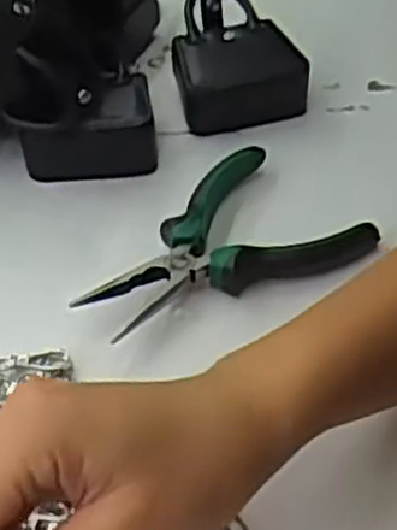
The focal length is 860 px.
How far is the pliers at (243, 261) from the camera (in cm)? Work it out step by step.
Edge pixels: (115, 334), (376, 247)
Actual size across the line of sight ≈ 14.2 cm
Size in pixels = sqrt((376 - 115)^2 + (334 - 247)^2) = 275 px
Depth = focal length * actual size / size in pixels = 860 * 14.2 / 275 = 44.4 cm
